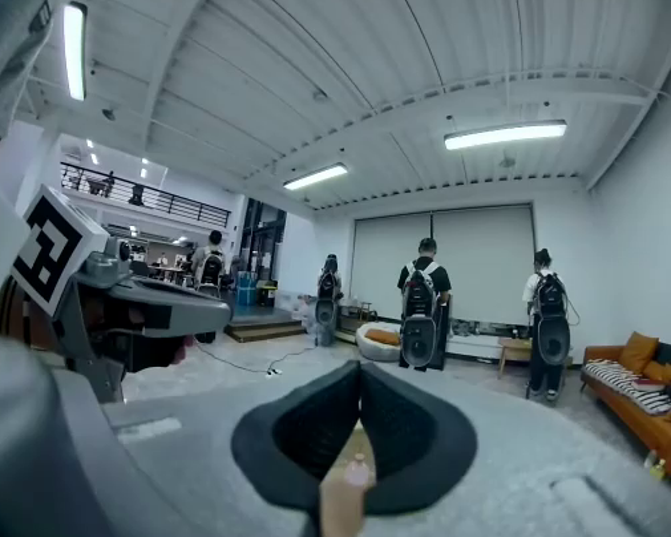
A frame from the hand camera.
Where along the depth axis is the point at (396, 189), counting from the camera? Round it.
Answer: 148 in
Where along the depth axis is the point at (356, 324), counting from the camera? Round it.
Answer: 162 in
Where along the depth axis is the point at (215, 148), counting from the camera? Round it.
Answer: 108 in
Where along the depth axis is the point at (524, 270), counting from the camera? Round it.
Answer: 98 in
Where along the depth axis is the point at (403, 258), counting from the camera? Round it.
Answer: 159 in
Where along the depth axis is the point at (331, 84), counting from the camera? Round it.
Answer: 62 in
